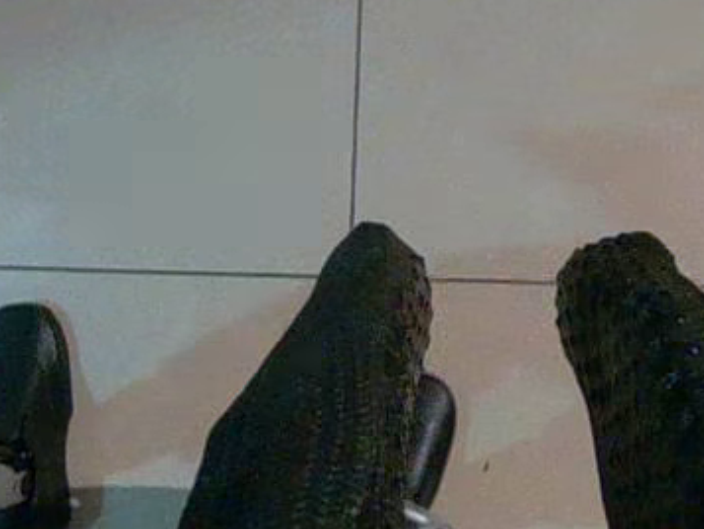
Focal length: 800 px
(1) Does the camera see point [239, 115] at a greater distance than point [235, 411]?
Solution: yes
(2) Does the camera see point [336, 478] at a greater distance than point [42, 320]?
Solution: no
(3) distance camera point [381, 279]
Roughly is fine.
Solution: Close to 9 centimeters.
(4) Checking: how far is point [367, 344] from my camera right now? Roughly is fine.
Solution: Around 8 centimeters.
